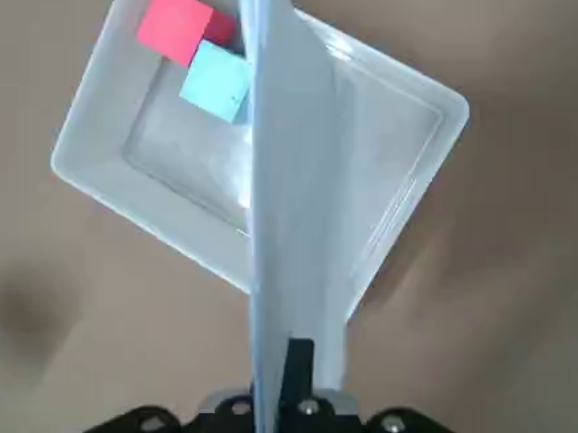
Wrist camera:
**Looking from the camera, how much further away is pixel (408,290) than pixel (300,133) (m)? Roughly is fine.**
0.39 meters.

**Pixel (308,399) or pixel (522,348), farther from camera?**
Pixel (522,348).

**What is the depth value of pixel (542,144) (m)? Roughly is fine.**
0.48 meters.

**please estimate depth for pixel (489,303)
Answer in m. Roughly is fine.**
0.52 meters.

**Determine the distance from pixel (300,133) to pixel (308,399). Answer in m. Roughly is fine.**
0.07 meters.

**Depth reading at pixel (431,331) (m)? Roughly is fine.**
0.54 meters.

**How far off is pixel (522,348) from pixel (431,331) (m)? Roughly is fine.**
0.09 meters.

